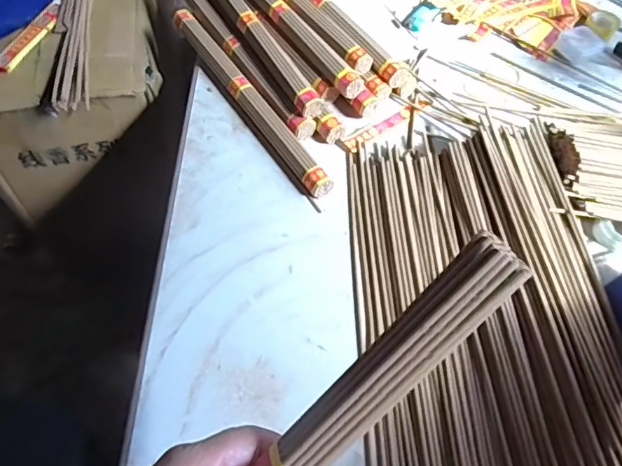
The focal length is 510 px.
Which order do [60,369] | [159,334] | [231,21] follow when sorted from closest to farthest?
1. [159,334]
2. [231,21]
3. [60,369]

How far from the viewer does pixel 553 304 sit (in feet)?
1.39

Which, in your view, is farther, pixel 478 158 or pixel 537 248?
pixel 478 158

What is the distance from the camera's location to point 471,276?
0.727 feet

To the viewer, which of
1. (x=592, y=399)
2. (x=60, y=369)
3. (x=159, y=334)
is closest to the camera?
(x=592, y=399)

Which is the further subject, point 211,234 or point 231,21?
point 231,21

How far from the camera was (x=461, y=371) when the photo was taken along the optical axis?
0.41m

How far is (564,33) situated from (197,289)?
0.56 meters

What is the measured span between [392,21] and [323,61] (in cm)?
16.4

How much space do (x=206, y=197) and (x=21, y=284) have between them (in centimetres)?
60.9

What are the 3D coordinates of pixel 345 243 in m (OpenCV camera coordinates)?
(0.032, 0.009, 0.486)

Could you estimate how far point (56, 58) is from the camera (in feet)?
2.04

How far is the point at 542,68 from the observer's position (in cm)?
62.0

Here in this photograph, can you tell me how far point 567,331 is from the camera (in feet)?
1.36

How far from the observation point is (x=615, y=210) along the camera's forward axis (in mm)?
488

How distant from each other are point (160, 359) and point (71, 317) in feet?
1.63

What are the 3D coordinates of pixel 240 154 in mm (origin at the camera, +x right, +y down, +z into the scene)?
(-75, -84, 531)

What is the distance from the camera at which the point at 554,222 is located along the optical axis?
0.47 meters

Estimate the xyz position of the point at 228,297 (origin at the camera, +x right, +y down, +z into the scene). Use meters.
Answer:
(-0.073, 0.055, 0.455)

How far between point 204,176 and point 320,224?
0.13 metres

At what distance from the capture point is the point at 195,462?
25.1 centimetres

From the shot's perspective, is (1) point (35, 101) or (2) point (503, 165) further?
(1) point (35, 101)

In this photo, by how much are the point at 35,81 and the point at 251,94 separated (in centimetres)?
27.9
